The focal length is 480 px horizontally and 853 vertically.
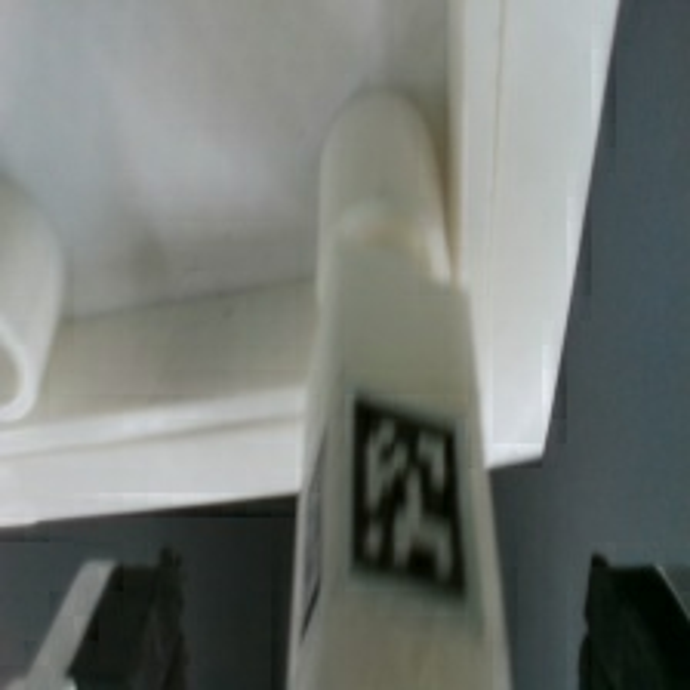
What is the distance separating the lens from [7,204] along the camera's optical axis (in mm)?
140

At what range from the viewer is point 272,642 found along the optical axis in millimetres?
274

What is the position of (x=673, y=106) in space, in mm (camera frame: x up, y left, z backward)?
(36, -88, -132)

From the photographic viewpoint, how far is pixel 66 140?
5.37 inches

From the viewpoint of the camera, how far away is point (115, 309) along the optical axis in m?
0.163

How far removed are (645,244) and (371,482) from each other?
0.116m

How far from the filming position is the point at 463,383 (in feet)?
0.316

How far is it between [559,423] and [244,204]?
129 millimetres

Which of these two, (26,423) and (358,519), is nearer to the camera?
(358,519)

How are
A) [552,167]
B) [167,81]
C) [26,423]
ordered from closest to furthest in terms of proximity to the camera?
[552,167] → [167,81] → [26,423]

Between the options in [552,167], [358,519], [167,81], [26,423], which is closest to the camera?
[358,519]

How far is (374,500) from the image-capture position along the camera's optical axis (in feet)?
0.274

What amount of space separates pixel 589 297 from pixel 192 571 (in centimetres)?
19.1

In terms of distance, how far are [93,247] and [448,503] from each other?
0.122 metres

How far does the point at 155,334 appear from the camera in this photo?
156mm

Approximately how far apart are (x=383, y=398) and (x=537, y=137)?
0.046 metres

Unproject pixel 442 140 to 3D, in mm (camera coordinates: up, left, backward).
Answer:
(31, -25, -134)

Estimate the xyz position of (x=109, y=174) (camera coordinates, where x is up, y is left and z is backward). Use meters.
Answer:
(0.027, 0.069, -0.141)

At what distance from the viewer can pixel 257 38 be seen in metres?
0.123

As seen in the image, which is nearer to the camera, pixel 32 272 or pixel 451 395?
pixel 451 395

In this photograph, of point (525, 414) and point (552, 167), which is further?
point (525, 414)

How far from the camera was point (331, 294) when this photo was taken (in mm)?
105

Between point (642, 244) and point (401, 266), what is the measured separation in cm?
9.3
